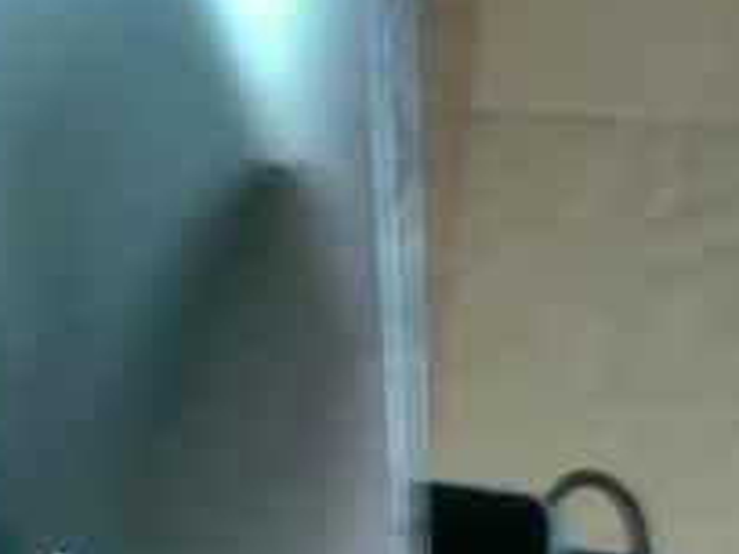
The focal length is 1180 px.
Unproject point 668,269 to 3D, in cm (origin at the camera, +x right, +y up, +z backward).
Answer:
(21.3, 0.4, -88.2)

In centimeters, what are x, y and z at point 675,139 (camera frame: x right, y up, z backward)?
(21.6, 9.8, -87.6)

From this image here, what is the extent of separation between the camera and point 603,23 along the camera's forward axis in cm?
88.6

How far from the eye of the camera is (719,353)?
2.859 ft

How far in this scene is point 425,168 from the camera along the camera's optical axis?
836mm

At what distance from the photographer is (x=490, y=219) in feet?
3.035

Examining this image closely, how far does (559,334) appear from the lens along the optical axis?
0.912 metres

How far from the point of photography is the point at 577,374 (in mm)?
907

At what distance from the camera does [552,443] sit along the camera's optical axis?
36.12 inches

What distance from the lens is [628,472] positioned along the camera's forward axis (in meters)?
0.898

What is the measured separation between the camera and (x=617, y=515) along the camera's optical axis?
90.4 centimetres

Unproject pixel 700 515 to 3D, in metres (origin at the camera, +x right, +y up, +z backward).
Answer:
(0.239, -0.176, -0.883)
